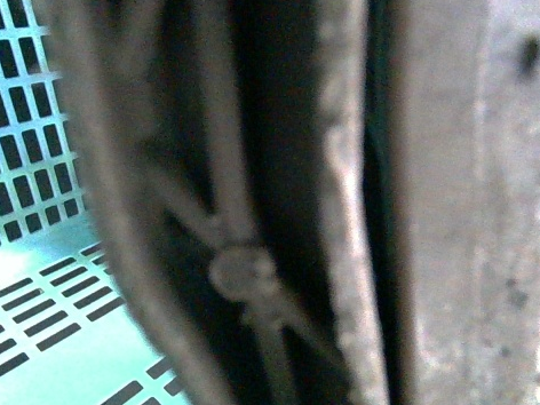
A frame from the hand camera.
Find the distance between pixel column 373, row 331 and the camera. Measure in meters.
0.053
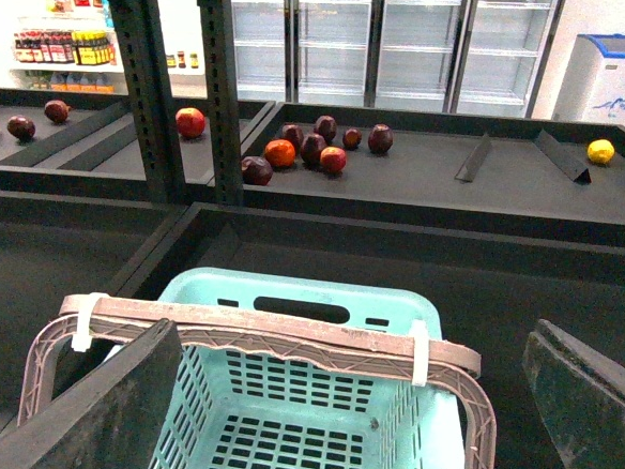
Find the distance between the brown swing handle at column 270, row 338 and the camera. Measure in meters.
0.252
